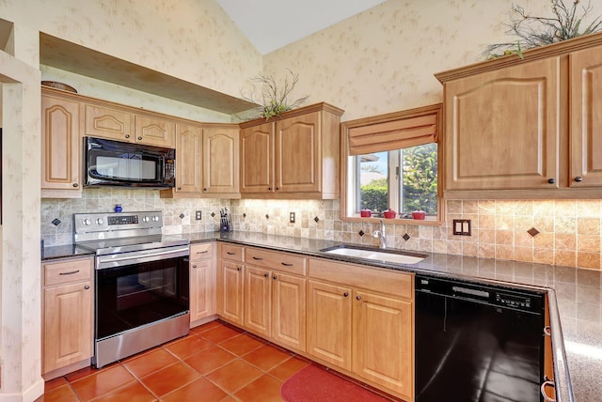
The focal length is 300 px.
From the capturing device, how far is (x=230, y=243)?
122 inches

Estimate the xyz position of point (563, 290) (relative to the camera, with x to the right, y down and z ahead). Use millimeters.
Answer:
(1278, 437, 1463)

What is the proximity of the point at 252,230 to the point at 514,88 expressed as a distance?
9.56 ft

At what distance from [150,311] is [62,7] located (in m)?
2.53

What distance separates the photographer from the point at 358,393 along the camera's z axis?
212 cm

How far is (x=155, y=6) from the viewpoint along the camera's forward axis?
2760 millimetres

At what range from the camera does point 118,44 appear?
8.27ft

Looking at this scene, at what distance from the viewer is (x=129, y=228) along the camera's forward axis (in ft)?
10.2

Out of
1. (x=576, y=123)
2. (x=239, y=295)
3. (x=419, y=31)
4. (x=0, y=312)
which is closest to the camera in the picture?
(x=576, y=123)

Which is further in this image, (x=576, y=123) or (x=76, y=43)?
(x=76, y=43)

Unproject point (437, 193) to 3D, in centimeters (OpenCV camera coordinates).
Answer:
(108, -6, 237)

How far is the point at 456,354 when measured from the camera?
1732 millimetres

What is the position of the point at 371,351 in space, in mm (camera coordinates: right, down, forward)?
(492, 1060, 2113)

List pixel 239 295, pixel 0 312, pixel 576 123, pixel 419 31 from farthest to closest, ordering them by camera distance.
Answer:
1. pixel 239 295
2. pixel 419 31
3. pixel 0 312
4. pixel 576 123

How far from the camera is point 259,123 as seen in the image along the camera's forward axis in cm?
325

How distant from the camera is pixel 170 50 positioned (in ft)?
9.43

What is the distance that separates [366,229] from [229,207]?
1997 mm

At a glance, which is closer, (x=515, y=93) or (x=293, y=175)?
(x=515, y=93)

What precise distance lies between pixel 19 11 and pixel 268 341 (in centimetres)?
318

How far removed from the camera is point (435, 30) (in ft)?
7.99

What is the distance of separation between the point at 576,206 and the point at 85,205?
385 cm

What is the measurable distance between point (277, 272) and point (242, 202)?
4.79 feet
